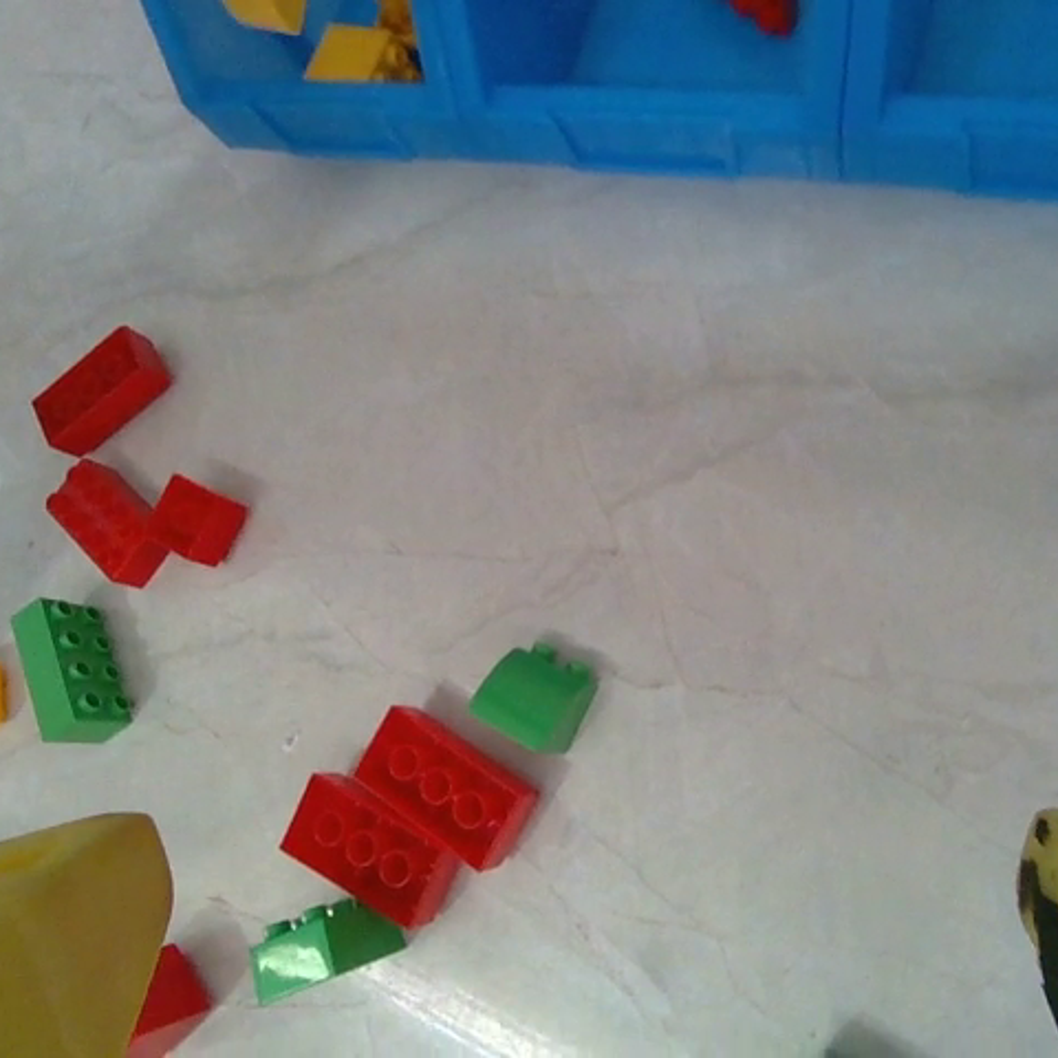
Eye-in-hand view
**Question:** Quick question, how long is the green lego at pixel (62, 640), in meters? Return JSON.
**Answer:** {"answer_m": 0.066}

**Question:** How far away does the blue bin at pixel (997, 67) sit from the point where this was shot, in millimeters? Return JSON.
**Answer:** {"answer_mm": 338}

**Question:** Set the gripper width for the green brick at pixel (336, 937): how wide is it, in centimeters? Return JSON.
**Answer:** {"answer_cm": 2.3}

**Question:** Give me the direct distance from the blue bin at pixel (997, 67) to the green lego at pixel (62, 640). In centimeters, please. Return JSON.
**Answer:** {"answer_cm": 45.9}

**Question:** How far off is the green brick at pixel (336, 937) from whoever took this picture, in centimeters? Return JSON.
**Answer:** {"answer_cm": 29.3}

